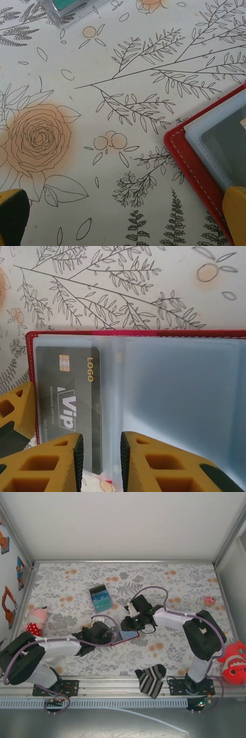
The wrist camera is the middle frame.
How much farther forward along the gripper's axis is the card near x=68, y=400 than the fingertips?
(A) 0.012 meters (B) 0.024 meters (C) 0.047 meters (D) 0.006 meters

(C)

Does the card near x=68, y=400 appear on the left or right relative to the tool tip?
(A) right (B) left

(B)

